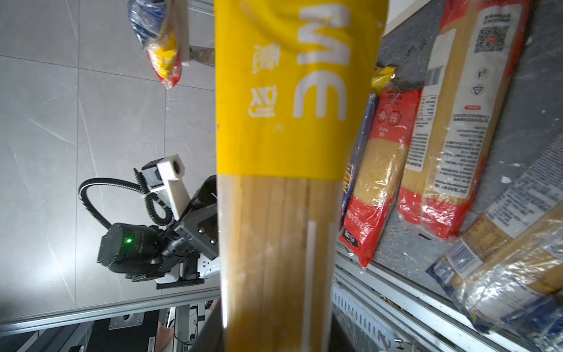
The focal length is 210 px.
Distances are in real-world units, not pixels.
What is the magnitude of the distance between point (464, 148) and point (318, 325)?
28.0 centimetres

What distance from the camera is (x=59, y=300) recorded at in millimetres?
630

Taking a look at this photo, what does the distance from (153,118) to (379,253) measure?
78.6cm

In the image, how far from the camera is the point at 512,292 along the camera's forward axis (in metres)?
0.208

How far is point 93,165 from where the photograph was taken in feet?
2.145

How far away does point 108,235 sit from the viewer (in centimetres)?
28.6

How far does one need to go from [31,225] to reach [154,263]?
63.4cm

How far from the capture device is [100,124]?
0.658m

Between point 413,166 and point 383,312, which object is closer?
point 413,166

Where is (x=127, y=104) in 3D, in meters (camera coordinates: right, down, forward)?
(-0.529, -0.231, 0.685)

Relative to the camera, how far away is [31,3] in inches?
22.99

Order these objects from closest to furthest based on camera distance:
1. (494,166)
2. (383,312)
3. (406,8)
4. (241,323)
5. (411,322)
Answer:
(241,323) < (494,166) < (406,8) < (411,322) < (383,312)

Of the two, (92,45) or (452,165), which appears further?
(92,45)

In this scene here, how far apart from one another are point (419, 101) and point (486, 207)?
14.8 centimetres

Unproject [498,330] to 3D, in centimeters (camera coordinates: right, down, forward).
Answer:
(22.9, 15.2, 23.2)

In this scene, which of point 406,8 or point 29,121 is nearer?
point 406,8

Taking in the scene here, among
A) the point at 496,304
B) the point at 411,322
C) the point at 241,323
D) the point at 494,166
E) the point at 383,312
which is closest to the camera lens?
the point at 241,323

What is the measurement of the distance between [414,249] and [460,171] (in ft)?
0.431

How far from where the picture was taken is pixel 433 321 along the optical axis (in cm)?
30.1

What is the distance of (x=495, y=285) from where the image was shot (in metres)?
0.217

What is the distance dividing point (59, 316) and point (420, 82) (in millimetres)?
1096

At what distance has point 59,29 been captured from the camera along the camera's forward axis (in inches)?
24.02

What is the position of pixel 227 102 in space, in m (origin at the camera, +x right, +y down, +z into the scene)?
(-0.017, -0.021, 0.062)
